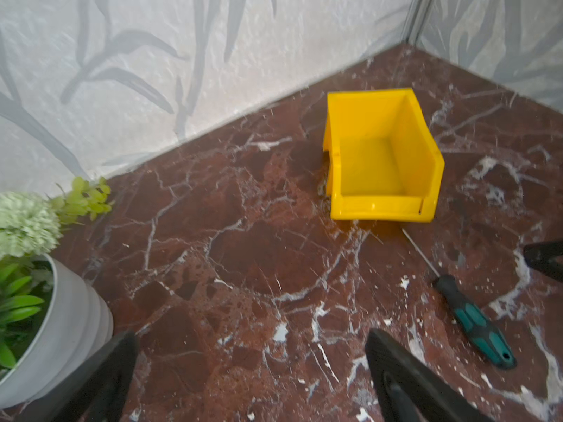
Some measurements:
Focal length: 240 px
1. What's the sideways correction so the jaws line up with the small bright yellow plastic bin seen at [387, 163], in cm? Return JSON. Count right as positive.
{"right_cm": 21}
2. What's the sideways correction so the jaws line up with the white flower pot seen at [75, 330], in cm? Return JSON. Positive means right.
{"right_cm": -17}
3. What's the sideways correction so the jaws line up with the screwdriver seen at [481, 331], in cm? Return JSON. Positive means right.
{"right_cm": 22}
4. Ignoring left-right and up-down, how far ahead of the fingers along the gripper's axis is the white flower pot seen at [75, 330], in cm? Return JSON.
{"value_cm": 9}
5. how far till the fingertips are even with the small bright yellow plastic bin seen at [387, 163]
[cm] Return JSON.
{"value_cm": 30}
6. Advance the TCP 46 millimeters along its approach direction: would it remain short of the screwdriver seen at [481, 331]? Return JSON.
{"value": true}
